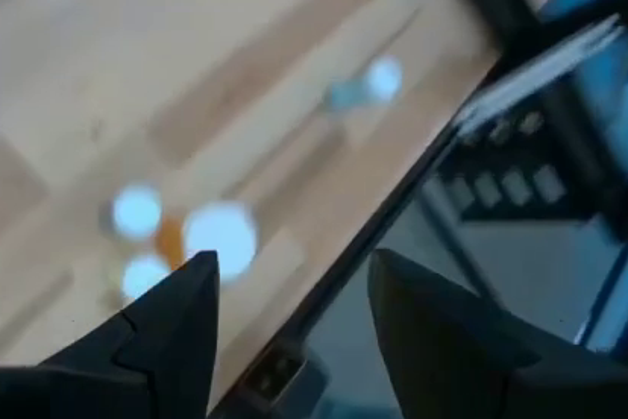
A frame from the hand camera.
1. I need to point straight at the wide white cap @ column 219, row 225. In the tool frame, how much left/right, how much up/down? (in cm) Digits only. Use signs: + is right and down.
(-2.8, 6.5)
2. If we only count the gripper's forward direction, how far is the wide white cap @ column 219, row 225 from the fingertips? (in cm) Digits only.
16.8
